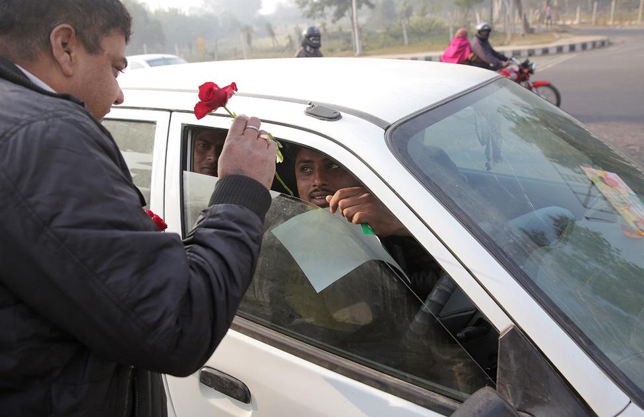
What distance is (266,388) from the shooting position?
4.68 feet

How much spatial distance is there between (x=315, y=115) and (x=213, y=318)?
0.68 metres

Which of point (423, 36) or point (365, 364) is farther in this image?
point (423, 36)

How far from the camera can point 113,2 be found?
3.69 ft

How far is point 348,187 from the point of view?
153cm

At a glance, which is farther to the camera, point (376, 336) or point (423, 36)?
point (423, 36)

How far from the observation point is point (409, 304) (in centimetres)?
137

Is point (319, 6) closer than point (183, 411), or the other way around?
point (183, 411)

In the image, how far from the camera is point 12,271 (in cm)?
86

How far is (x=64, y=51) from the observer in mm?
1056

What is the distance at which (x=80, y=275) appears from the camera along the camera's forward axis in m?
0.85

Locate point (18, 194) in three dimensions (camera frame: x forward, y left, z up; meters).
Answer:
(0.84, 0.48, 0.02)

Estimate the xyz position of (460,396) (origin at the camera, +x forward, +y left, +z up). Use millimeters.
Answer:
(1247, -323, -439)

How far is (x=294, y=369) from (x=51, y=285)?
2.37 ft

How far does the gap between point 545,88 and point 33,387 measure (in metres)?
9.09

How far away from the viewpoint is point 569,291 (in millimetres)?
1229

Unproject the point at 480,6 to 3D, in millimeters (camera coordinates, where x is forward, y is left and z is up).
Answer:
(55312, -16446, 20925)

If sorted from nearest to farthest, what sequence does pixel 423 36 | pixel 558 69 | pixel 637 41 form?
pixel 558 69 < pixel 637 41 < pixel 423 36

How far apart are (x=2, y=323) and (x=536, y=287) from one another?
1.04m

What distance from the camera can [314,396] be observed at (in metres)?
1.36

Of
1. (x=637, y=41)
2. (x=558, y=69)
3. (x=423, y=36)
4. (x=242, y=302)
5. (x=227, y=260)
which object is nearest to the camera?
(x=227, y=260)

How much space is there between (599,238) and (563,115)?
0.83m

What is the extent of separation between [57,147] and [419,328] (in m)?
0.92
